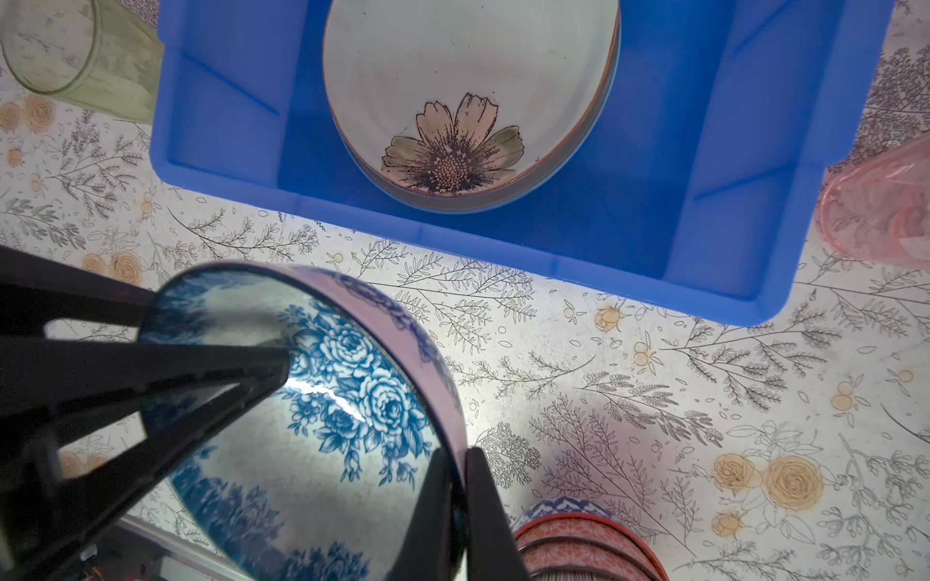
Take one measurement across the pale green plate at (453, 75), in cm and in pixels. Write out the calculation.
Physical size ~ 18.6 cm
Edges: (330, 107), (601, 107)
Apparent size = 601 - 330 = 271 px
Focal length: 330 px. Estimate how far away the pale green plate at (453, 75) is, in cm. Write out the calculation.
Distance from the camera = focal length * physical size / apparent size = 330 * 18.6 / 271 = 22.6 cm
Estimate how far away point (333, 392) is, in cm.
14.4
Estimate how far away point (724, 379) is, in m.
0.249
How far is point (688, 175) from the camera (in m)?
0.240
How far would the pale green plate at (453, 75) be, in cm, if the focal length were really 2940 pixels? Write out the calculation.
Distance from the camera = focal length * physical size / apparent size = 2940 * 18.6 / 271 = 201.8 cm
